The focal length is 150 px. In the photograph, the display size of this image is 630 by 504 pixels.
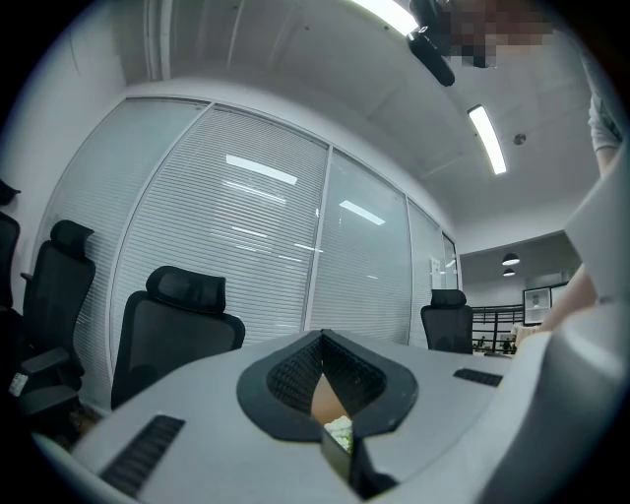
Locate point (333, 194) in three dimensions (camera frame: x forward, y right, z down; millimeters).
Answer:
(1067, 117, -443)

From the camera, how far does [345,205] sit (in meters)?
1.100

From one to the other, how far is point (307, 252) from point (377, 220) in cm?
73.5

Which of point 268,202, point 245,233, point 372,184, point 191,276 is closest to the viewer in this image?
point 191,276

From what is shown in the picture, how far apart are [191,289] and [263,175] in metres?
0.756

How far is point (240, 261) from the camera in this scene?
71.2 cm

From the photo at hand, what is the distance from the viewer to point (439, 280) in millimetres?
1665

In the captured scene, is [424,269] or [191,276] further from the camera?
[424,269]

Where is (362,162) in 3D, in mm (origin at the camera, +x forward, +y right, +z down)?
(1299, 445, -892)

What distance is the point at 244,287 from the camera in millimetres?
698

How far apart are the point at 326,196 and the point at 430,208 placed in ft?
6.530

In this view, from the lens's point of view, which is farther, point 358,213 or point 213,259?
point 358,213

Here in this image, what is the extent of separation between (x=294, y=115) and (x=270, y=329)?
1.719 metres

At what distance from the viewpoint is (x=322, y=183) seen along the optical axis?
1.043 meters

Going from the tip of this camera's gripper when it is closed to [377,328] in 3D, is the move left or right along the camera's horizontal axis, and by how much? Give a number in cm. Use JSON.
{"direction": "right", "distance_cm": 45.0}

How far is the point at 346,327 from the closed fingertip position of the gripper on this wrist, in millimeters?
922

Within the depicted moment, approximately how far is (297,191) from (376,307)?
1017 mm

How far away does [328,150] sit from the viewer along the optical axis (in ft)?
3.764

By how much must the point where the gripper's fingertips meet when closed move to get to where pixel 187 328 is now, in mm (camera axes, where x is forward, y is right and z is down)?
(303, -493, 228)

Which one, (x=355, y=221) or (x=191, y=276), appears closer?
(x=191, y=276)

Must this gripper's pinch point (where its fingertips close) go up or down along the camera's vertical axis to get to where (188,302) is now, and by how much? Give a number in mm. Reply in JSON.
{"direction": "down", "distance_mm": 138}

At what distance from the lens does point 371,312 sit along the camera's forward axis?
1018 millimetres

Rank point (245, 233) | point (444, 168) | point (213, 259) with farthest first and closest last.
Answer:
point (444, 168), point (245, 233), point (213, 259)

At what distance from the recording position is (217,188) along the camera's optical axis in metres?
0.705

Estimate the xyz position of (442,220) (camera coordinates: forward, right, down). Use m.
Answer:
(2.151, 2.216, -0.573)

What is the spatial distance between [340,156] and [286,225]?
89.8 centimetres

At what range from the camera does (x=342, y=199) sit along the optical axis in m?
1.099
